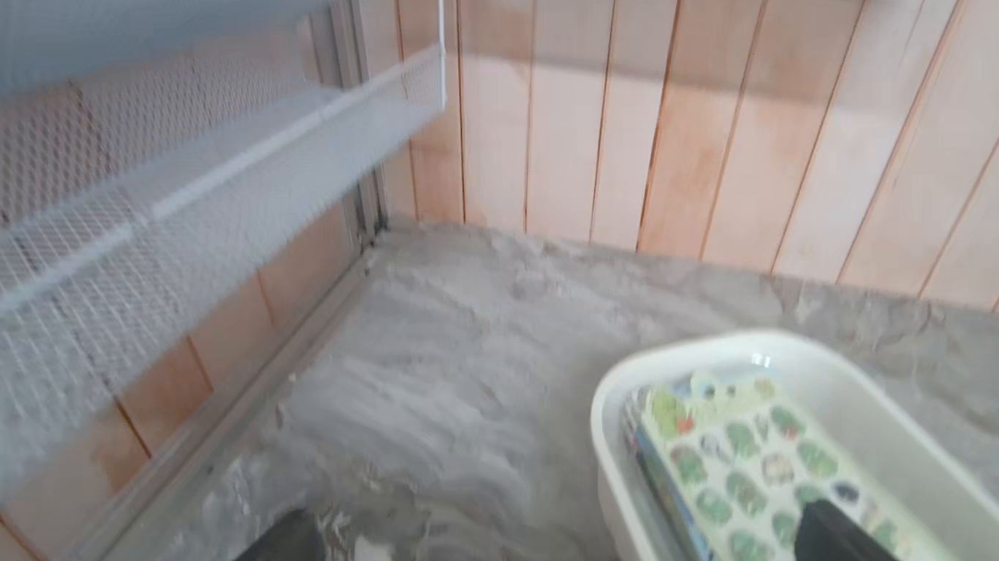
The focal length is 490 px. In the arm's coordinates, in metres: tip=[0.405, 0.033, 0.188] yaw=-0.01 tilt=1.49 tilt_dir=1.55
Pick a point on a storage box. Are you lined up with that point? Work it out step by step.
Storage box: pixel (858, 377)
Where the gripper would land if lowered vertically: below the picture
Offset right in the picture ~ 0.170 m
Offset up in the picture ~ 0.137 m
Picture right, in the arm's axes = (cos(yaw), sin(yaw)) = (cos(-0.01), sin(-0.01)) = (1.000, -0.010)
Picture up, in the arm's axes = (-sin(yaw), cos(yaw)) = (0.010, 1.000)
Move = offset right * picture right + offset up * picture up = 0.170 * (1.000, -0.010) + 0.137 * (0.010, 1.000) = (0.171, 0.135) m
Target = tip + move = (0.405, 0.033) + (0.171, 0.135) = (0.576, 0.168) m
Distance to move = sqrt(0.171**2 + 0.135**2) = 0.218 m
Lined up (within 0.02 m)? 0.218 >= 0.02, so no
